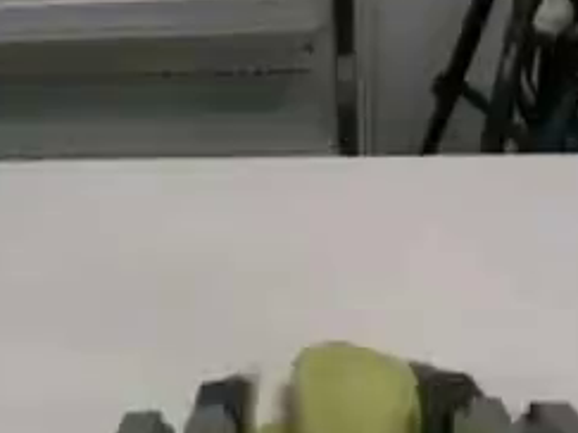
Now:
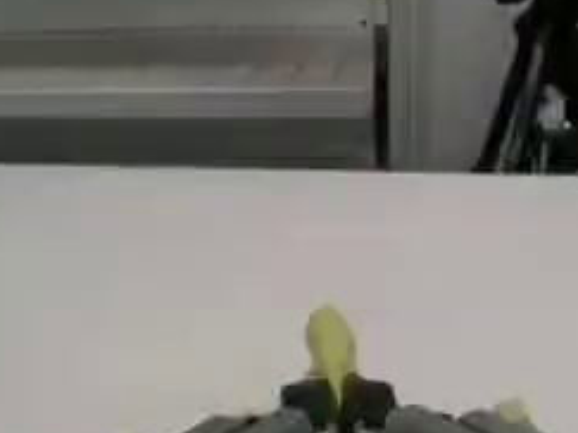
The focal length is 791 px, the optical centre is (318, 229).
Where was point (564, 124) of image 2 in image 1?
[574, 27]
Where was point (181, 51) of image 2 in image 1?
out of view
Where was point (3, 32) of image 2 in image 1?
out of view
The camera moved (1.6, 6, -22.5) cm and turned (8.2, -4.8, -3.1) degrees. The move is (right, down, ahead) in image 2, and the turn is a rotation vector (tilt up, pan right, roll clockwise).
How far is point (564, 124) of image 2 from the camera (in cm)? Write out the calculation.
In image 1: (574, 27)
Lens distortion: small
Corrected for the turn = (574, 27) rotated by (-8.2, 4.8, 3.1) degrees = (650, 156)
Parallax in x = 650 − 564 = 86 px
Pixels from centre = 650 − 318 = 332 px
Depth = (focal length × move right − pixels from centre × move ahead) / parallax = (791 × 1.6 − 332 × (-22.5)) / 86 = (1265.6 − (-7470)) / 86 = 8735.6 / 86 = 101.6 cm
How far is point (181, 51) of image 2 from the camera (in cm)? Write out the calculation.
In image 1: out of view, so can't triangulate
Estimated depth ≈ 127.4 cm
